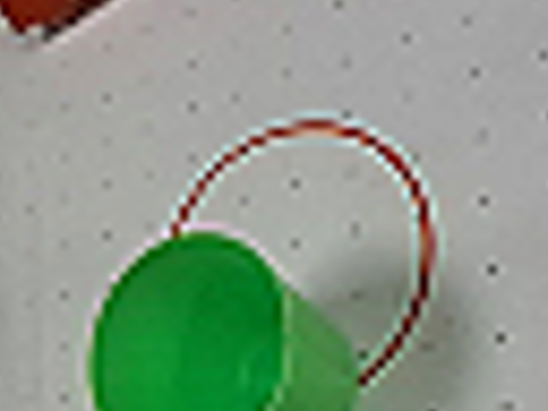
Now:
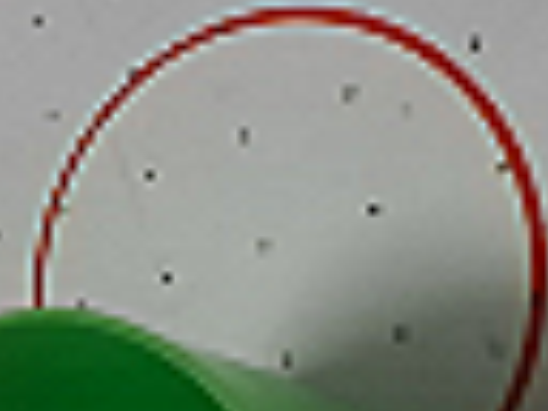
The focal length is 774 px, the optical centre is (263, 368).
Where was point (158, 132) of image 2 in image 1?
[251, 178]
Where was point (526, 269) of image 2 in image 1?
[421, 266]
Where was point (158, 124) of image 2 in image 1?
[252, 174]
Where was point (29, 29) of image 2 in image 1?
[188, 113]
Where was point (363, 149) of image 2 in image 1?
[354, 200]
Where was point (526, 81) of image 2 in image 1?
[433, 177]
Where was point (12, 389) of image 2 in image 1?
[178, 276]
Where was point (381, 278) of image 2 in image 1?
[353, 265]
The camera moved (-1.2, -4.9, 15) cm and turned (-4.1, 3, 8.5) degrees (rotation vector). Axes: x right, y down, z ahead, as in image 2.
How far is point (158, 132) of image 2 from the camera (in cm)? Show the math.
Match in image 1: (251, 178)
Lens distortion: small
Corrected for the turn = (251, 178) rotated by (4.1, -3, -8.5) degrees = (177, 125)
Parallax in x = 177 - 158 = 19 px
Pixels from centre = 177 - 263 = -86 px
Depth = (focal length · move right - pixels from centre · move ahead) / parallax = (774 · (-1.2) - (-86) · 15) / 19 = (-928.8 - (-1290)) / 19 = 361.2 / 19 = 19.0 cm
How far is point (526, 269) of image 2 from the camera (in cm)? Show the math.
Match in image 1: (421, 266)
Lens distortion: small
Corrected for the turn = (421, 266) rotated by (4.1, -3, -8.5) degrees = (360, 191)
Parallax in x = 360 - 526 = -166 px
Pixels from centre = 360 - 263 = 97 px
Depth = (focal length · move right - pixels from centre · move ahead) / parallax = (774 · (-1.2) - 97 · 15) / (-166) = (-928.8 - 1455) / (-166) = -2383.8 / (-166) = 14.4 cm
